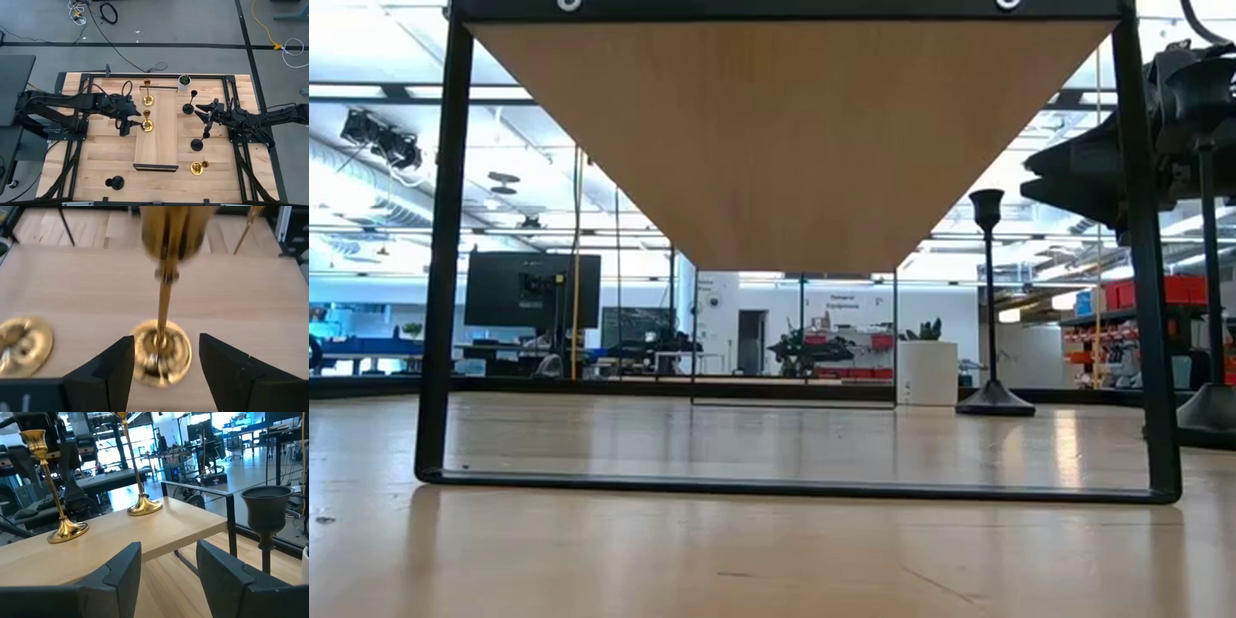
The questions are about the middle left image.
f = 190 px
How far is it, along the gripper's heading, from the fingertips to the gold candle stick holder at (159, 349)? Report lengths in cm. About 4.9 cm
how much do we translate the arm in the plane normal to the approach direction to target the gold candle stick holder at (159, 349)
Report lengths in cm. 0.3 cm left, then 3.4 cm down
